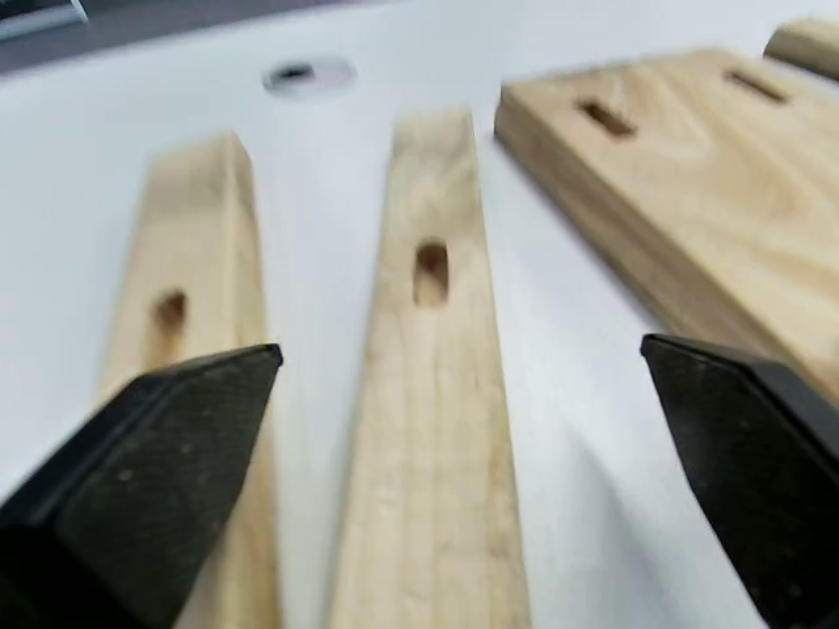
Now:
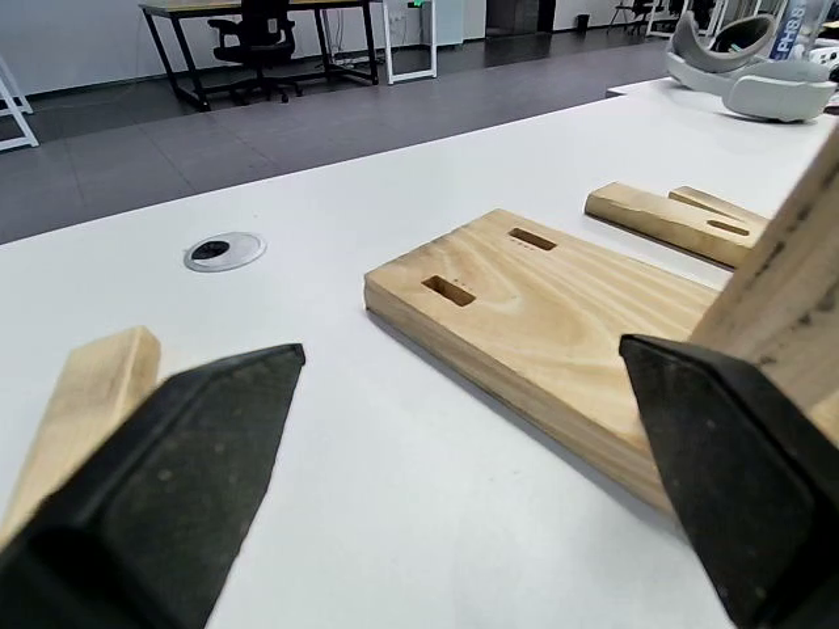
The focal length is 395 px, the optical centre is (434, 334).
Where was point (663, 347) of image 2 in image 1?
on the gripper
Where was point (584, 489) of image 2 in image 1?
hidden
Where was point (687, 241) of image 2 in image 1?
out of view
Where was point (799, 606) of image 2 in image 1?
on the gripper
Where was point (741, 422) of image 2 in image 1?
on the gripper
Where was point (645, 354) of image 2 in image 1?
on the gripper
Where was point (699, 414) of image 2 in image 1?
on the gripper
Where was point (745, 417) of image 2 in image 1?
on the gripper
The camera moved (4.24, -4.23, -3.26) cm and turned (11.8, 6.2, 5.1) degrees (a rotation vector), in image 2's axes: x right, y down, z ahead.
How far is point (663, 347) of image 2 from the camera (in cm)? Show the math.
In image 1: it moves with the camera, so can't triangulate
Depth by eye: about 8.1 cm
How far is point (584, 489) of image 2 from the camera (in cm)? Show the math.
In image 1: hidden, so can't triangulate
Depth by eye: about 17.2 cm
